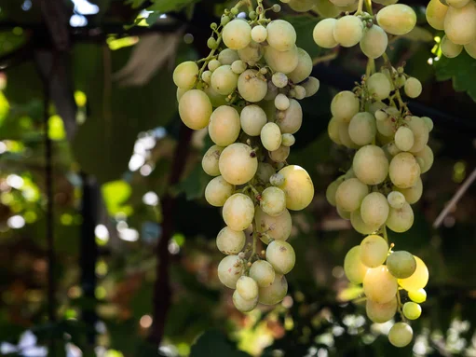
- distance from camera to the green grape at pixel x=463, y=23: 62 centimetres
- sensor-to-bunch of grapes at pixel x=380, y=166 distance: 67 centimetres
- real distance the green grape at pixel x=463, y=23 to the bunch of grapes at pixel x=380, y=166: 11 centimetres
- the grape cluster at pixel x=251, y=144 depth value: 64 centimetres
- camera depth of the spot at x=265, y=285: 61 centimetres
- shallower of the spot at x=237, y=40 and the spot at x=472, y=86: the spot at x=237, y=40
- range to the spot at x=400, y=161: 67 centimetres
